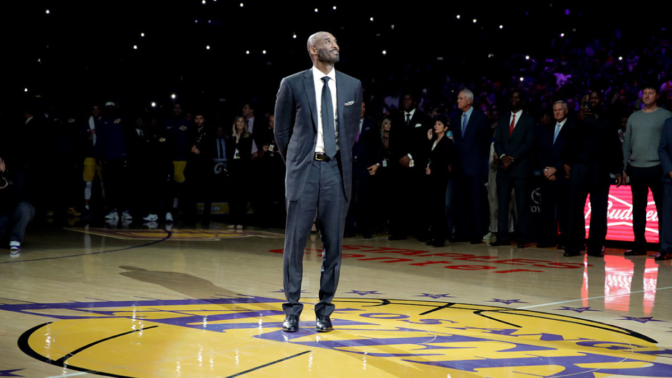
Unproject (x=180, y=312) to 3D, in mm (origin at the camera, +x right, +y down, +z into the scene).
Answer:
(-977, 774, 4727)

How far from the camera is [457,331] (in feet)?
13.8

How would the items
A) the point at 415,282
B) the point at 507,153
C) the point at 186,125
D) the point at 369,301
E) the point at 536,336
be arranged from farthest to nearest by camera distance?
the point at 186,125, the point at 507,153, the point at 415,282, the point at 369,301, the point at 536,336

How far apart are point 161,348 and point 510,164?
670 centimetres

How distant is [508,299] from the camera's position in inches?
217

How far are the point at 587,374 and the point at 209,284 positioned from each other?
3.52 meters

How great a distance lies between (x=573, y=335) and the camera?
4168 millimetres

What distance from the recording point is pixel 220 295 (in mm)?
5477

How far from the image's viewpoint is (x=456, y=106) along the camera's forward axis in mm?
14844

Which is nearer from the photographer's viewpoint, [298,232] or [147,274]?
[298,232]

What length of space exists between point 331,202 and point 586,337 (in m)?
1.60

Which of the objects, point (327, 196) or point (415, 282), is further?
point (415, 282)

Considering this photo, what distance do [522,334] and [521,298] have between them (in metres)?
1.44

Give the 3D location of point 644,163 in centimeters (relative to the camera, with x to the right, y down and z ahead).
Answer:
(355, -29, 863)

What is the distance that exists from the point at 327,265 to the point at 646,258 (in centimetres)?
563

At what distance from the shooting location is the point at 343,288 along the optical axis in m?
5.93

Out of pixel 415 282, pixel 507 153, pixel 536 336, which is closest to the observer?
pixel 536 336

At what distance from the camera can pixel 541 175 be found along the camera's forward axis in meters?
9.74

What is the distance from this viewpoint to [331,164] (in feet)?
14.2

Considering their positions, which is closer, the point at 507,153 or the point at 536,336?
the point at 536,336

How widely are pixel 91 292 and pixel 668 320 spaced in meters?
4.01

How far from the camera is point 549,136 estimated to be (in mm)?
9547

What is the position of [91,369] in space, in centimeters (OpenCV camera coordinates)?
(-104, 77, 321)
